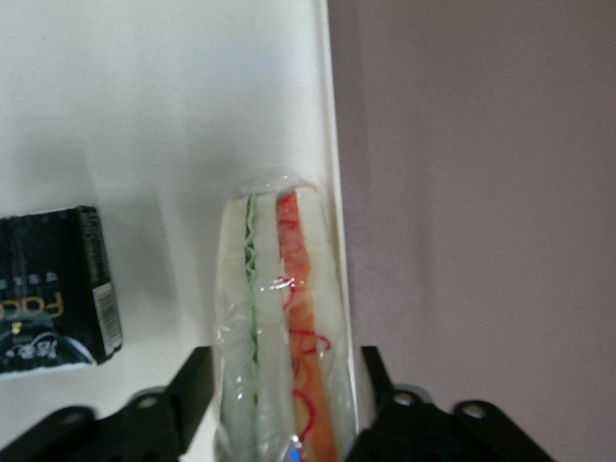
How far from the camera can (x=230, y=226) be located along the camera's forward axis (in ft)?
0.56

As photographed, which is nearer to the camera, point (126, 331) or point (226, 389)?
point (226, 389)

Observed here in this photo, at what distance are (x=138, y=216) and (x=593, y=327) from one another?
27.2 centimetres

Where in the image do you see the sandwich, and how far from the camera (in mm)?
[285, 318], 151 mm

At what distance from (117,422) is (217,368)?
0.177ft

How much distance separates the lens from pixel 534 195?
0.21 meters

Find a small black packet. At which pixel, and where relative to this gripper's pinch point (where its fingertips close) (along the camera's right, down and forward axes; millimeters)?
[54, 288], offset (-102, -29, 5)

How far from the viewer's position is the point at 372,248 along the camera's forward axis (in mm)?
206

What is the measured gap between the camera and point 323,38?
0.19m

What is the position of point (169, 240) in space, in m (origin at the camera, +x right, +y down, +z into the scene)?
(-0.074, 0.005, 0.193)

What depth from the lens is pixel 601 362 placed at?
0.23m

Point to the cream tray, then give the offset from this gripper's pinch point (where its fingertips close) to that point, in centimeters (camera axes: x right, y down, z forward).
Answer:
[145,115], offset (-7.5, -11.2, 3.4)

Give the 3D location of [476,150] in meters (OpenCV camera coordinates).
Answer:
(0.093, -0.046, 0.209)

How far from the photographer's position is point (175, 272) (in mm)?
195

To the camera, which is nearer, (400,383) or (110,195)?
(110,195)

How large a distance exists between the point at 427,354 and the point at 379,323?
0.114 ft

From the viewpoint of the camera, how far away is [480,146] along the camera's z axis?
209mm

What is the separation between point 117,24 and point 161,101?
43 mm

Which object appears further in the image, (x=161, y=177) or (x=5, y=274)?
(x=161, y=177)

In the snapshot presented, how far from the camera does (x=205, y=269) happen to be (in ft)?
0.64
